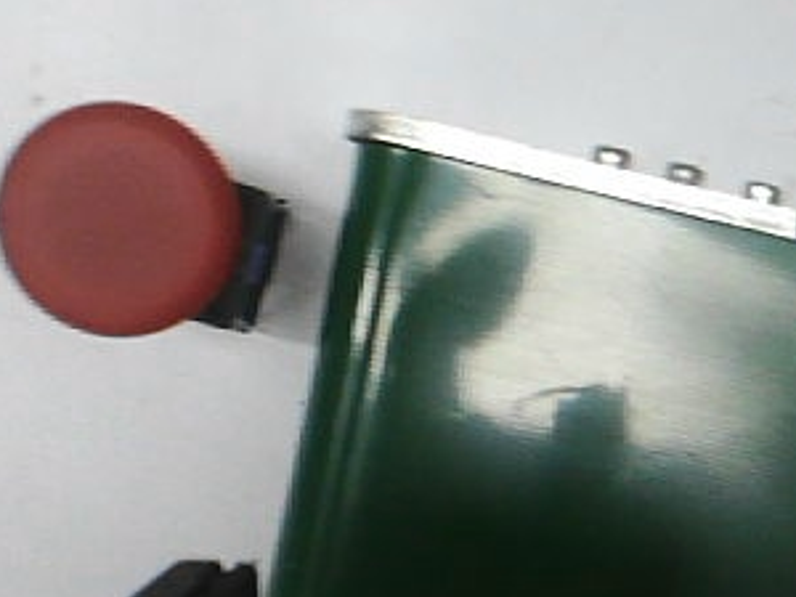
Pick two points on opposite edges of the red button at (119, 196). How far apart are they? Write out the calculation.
Real span ≈ 3.8 cm
Edges: (119, 104), (119, 335)
Span in the image = 335 - 104 = 231 px
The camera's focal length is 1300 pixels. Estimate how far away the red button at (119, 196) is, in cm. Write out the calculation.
Depth = focal length · real span / span in the image = 1300 · 3.8 / 231 = 21.4 cm
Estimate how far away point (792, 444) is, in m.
0.232
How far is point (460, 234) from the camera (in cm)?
22.4
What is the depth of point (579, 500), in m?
0.228
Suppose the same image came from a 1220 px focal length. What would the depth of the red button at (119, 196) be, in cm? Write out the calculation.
Depth = focal length · real span / span in the image = 1220 · 3.8 / 231 = 20.1 cm
